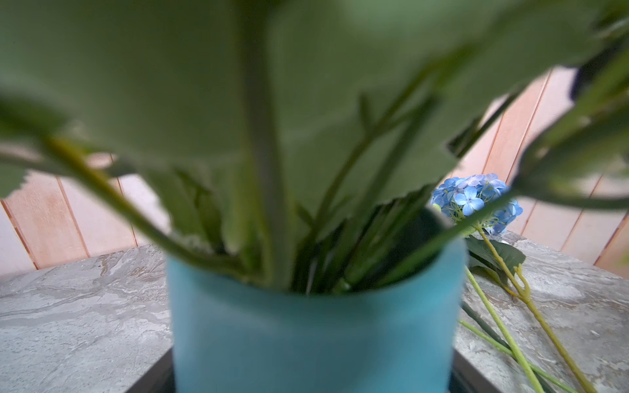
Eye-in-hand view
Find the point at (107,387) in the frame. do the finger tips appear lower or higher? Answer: The finger tips are higher in the frame.
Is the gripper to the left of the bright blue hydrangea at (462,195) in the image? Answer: Yes
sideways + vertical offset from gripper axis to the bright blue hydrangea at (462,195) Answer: The gripper should go 30 centimetres to the right and 9 centimetres down.
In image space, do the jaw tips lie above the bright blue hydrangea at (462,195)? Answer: No.
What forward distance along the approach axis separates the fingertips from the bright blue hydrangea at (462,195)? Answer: About 32 centimetres along the axis.
